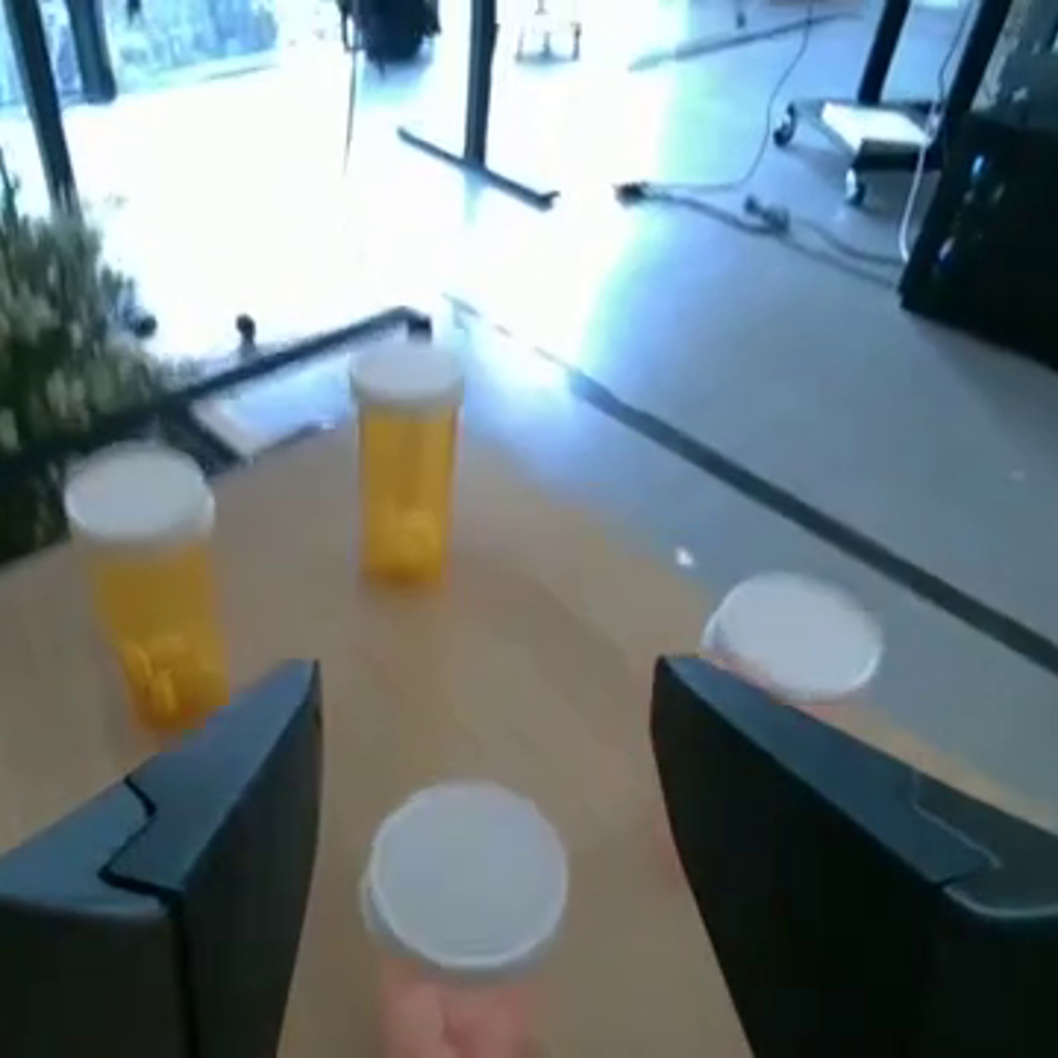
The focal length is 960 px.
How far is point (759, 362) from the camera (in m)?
2.210
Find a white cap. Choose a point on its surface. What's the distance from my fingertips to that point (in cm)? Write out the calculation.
Where the fingertips would meet: pixel (504, 692), depth ~ 10.9 cm
White cap: pixel (468, 868), depth ~ 12.6 cm
Ahead = object depth - fingertip depth = 12.6 - 10.9 = 1.7 cm
Right of the fingertips ~ -0.3 cm
Down from the fingertips ~ 2.6 cm
Distance = sqrt(ahead**2 + right**2 + down**2) = sqrt(1.7**2 + (-0.3)**2 + 2.6**2) = 3.1 cm
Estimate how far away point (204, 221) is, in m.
2.697
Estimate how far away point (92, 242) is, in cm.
35.0
